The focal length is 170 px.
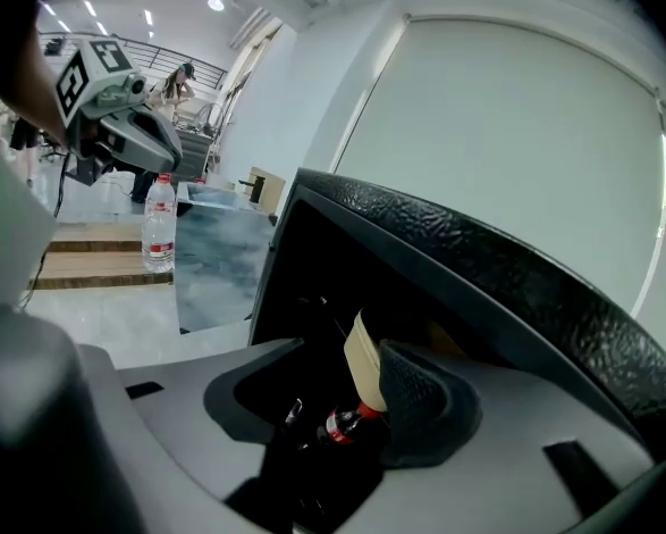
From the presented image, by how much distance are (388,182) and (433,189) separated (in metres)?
0.240

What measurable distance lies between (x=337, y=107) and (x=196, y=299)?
1391mm

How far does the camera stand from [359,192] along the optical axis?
100 millimetres

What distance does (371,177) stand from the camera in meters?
0.880

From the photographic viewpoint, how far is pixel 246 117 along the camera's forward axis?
1.509m

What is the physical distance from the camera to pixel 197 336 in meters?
0.929

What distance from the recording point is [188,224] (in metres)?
0.639

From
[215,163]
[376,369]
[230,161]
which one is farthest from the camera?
[215,163]

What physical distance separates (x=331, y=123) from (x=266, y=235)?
77.8cm

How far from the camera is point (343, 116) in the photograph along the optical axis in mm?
835

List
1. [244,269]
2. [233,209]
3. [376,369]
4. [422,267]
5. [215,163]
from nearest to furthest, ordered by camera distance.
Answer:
[422,267], [376,369], [233,209], [244,269], [215,163]

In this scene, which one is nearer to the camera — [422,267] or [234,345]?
[422,267]

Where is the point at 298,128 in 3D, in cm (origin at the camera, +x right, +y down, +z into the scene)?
(-22.5, -87.3, 90.0)

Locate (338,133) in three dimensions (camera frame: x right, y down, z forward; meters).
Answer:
(0.029, -0.824, 0.895)

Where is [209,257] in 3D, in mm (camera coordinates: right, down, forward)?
(-648, -45, 795)

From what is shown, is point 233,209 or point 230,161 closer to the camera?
point 233,209

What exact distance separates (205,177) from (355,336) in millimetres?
2417

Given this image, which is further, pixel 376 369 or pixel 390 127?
pixel 390 127

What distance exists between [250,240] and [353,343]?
917 mm

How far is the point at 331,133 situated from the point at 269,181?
494 millimetres

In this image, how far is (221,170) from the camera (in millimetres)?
1943

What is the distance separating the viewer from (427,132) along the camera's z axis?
2.164ft

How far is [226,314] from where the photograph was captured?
3.492 feet
